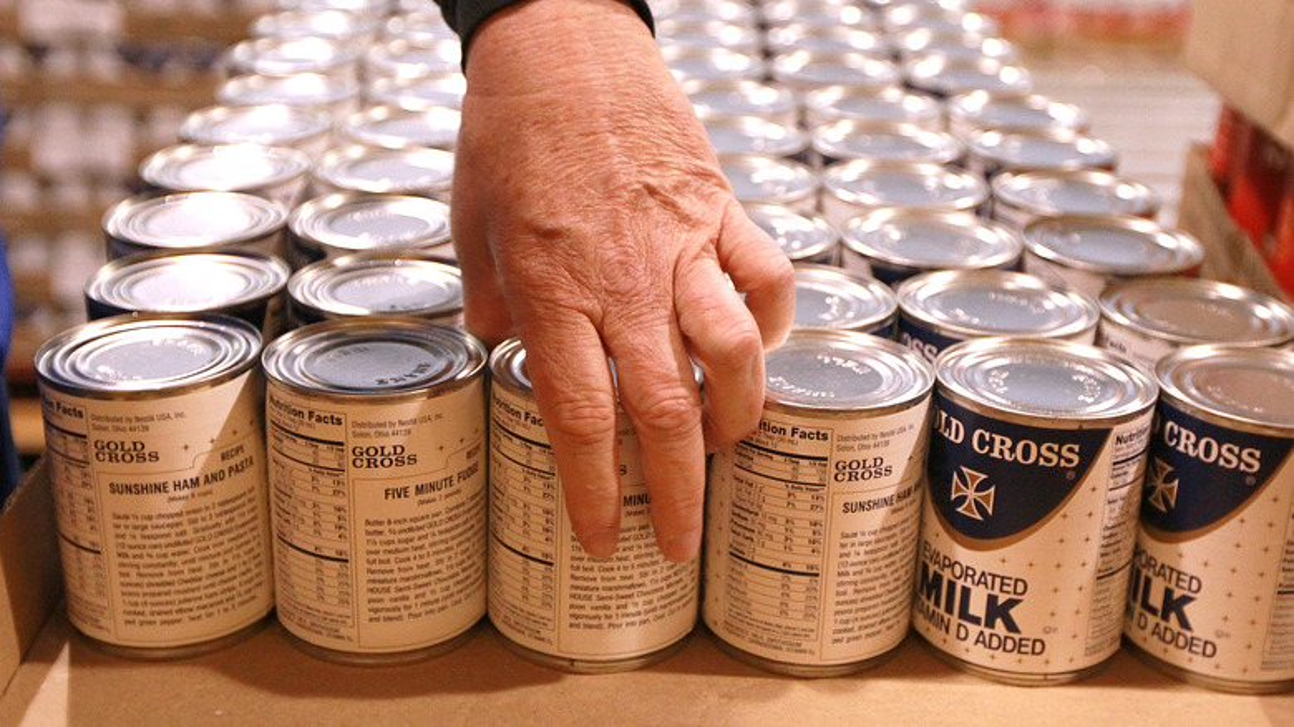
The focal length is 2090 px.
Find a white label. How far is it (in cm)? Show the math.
Position in the image: (556, 560)
Edges: (493, 390), (642, 653)
Apparent size = sqrt((642 - 493)^2 + (653 - 390)^2) = 302 px
True size ≈ 9.9 cm
Depth = focal length * true size / apparent size = 2090 * 9.9 / 302 = 68.5 cm
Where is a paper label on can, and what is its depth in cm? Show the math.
Position in the image: (1026, 541)
Edges: (1006, 671), (1045, 429)
Apparent size = sqrt((1045 - 1006)^2 + (671 - 429)^2) = 245 px
True size ≈ 8.0 cm
Depth = focal length * true size / apparent size = 2090 * 8.0 / 245 = 68.2 cm
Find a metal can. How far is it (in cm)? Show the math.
Position in the image: (822, 510)
Edges: (782, 673), (861, 334)
Apparent size = sqrt((861 - 782)^2 + (673 - 334)^2) = 348 px
True size ≈ 11.3 cm
Depth = focal length * true size / apparent size = 2090 * 11.3 / 348 = 67.9 cm
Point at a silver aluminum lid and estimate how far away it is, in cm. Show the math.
Position in the image: (148, 356)
Edges: (37, 365), (259, 344)
Apparent size = sqrt((259 - 37)^2 + (365 - 344)^2) = 223 px
True size ≈ 7.4 cm
Depth = focal length * true size / apparent size = 2090 * 7.4 / 223 = 69.4 cm
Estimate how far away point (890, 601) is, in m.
0.696
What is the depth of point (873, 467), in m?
0.666
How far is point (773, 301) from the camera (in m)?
0.665
